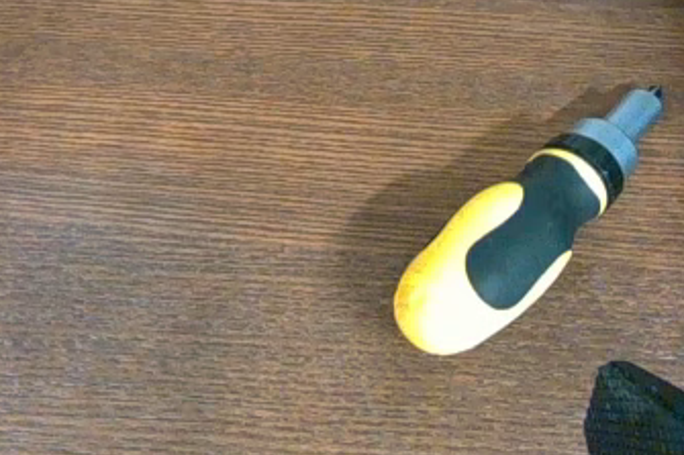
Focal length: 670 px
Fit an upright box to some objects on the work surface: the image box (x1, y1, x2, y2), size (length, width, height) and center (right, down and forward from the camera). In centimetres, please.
yellow and black screwdriver: [394, 86, 662, 355]; [11.5, 2.7, 3.1]; [5.7, -0.7, 19.2] cm

